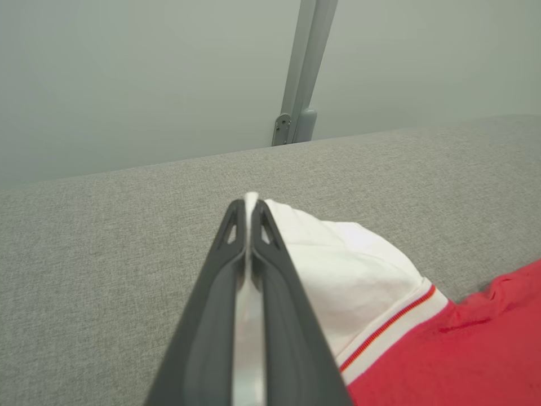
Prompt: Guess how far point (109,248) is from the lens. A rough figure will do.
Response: 19 cm

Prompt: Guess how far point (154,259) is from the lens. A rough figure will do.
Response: 19 cm

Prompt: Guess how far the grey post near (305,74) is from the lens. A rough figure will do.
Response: 56 cm

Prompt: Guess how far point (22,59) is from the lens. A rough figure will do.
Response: 34 cm

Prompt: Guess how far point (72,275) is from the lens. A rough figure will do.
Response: 17 cm

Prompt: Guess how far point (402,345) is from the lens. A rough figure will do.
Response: 17 cm

